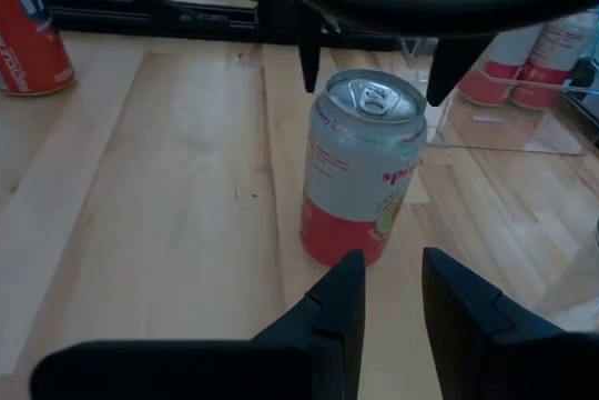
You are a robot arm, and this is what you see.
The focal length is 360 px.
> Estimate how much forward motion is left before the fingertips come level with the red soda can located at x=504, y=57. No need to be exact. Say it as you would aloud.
three hundred thirty-three millimetres
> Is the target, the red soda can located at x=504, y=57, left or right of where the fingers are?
right
